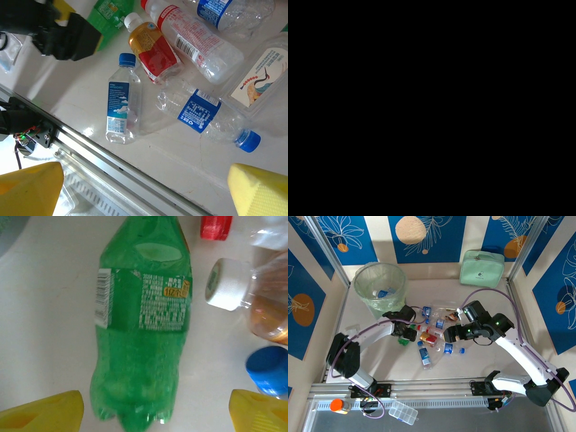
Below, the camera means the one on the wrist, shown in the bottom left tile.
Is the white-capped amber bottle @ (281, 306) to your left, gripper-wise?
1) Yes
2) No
2) No
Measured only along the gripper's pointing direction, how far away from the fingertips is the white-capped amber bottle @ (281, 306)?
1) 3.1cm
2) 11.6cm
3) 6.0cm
1) 3.1cm
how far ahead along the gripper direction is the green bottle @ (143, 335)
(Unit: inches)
0.7in.
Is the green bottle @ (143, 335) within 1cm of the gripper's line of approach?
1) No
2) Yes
1) No
